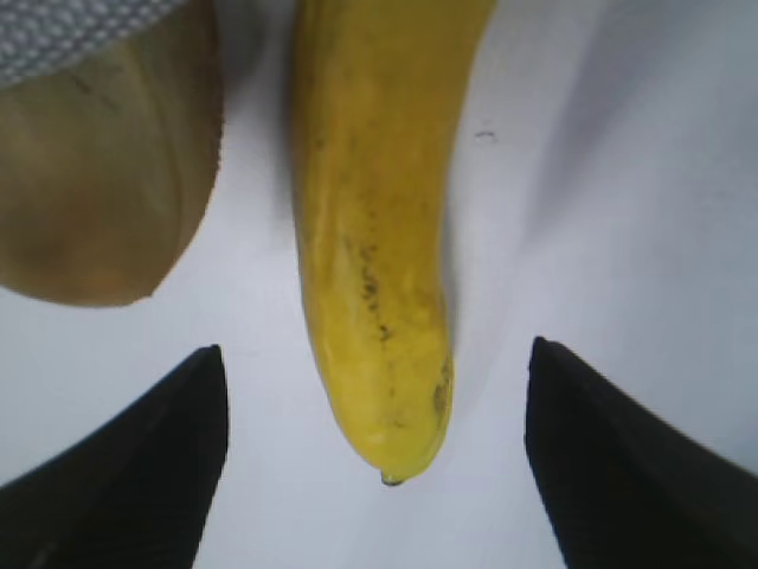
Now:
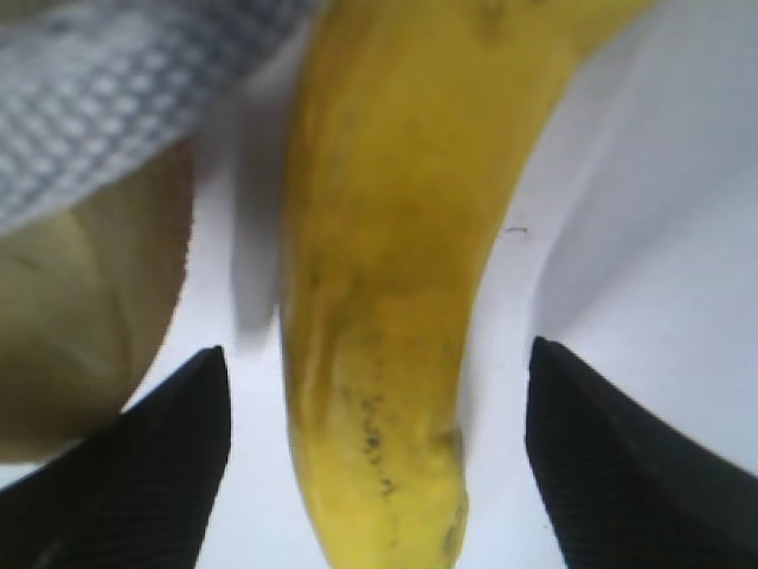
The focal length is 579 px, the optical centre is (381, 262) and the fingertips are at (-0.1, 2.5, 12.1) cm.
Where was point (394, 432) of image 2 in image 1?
[387, 280]
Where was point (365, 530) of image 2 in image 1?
[367, 376]
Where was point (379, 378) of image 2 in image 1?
[372, 229]
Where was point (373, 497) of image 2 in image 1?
[373, 342]
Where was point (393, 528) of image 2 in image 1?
[391, 375]
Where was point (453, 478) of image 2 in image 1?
[437, 331]
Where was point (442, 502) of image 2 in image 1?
[429, 353]
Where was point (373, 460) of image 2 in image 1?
[371, 306]
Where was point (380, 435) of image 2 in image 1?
[376, 282]
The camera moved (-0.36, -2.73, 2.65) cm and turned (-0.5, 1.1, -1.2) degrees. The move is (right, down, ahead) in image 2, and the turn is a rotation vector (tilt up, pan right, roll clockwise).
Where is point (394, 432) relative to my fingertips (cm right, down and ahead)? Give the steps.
Match in image 1: (387, 280)
Lens distortion: small
Corrected for the turn = (387, 280) rotated by (0.5, -1.1, 1.2) degrees = (376, 275)
Disparity in y = 275 - 432 = -157 px
Pixels from centre = 275 - 262 = 13 px
Depth = (focal length * move down - pixels from centre * move ahead) / disparity = (579 * (-2.73) - 13 * 2.65) / (-157) = (-1580.67 - 34.45) / (-157) = -1615.12 / (-157) = 10.3 cm
Right of the camera = (x - centre x) * depth / focal length = (394 - 381) * 10.3 / 579 = 0.2 cm
Down from the camera = (y - centre y) * depth / focal length = (432 - 262) * 10.3 / 579 = 3.0 cm
Offset = (right, down, depth) - fingertips = (0.2, 3.0, 10.3) - (-0.1, 2.5, 12.1) = (0.3, 0.5, -1.8) cm
Is that point where the fingertips would close? yes
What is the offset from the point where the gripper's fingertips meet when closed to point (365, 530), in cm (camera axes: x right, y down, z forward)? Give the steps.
Match in image 1: (367, 376)
Lens distortion: small
Corrected for the turn = (367, 376) rotated by (0.5, -1.1, 1.2) degrees = (354, 370)
Disparity in y = 370 - 530 = -160 px
Pixels from centre = 370 - 262 = 108 px
Depth = (focal length * move down - pixels from centre * move ahead) / disparity = (579 * (-2.73) - 108 * 2.65) / (-160) = (-1580.67 - 286.2) / (-160) = -1866.87 / (-160) = 11.7 cm
Right of the camera = (x - centre x) * depth / focal length = (365 - 381) * 11.7 / 579 = -0.3 cm
Down from the camera = (y - centre y) * depth / focal length = (530 - 262) * 11.7 / 579 = 5.4 cm
Offset = (right, down, depth) - fingertips = (-0.3, 5.4, 11.7) - (-0.1, 2.5, 12.1) = (-0.2, 2.9, -0.4) cm
Is that point where the fingertips would close? no
